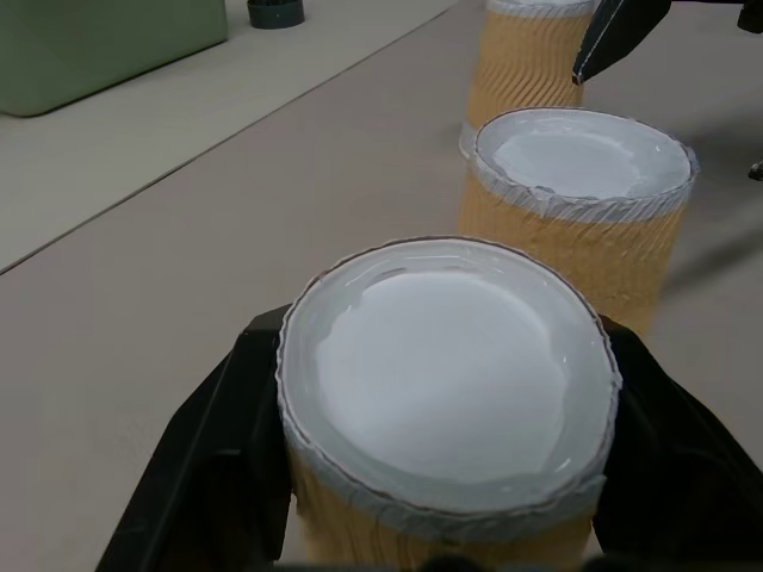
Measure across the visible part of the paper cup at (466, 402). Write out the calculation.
Physical span ≈ 4.4 cm
Endpoints: (279, 404), (615, 401)
Apparent span = √((615 − 279)² + (404 − 401)²) = 336 px
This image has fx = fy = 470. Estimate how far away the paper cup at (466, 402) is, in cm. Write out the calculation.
Distance from the camera = focal length × physical span / apparent span = 470 × 4.4 / 336 = 6.2 cm
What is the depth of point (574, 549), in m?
0.061
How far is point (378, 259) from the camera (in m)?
0.078
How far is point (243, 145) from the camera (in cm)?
31.4
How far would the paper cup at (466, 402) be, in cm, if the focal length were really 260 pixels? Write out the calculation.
Distance from the camera = focal length × physical span / apparent span = 260 × 4.4 / 336 = 3.4 cm
